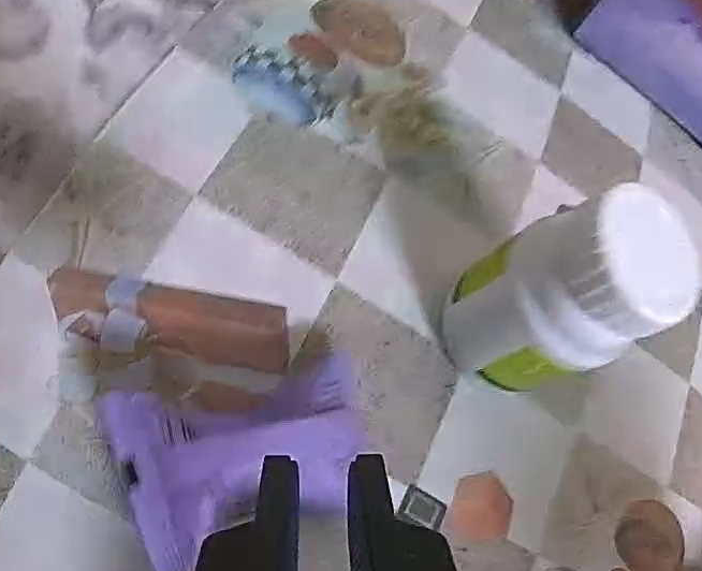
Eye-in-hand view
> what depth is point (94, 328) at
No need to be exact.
About 230 millimetres
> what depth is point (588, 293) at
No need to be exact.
About 200 millimetres
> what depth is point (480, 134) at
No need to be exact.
About 331 millimetres
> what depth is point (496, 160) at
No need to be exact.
About 329 millimetres
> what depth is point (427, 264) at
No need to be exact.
About 291 millimetres
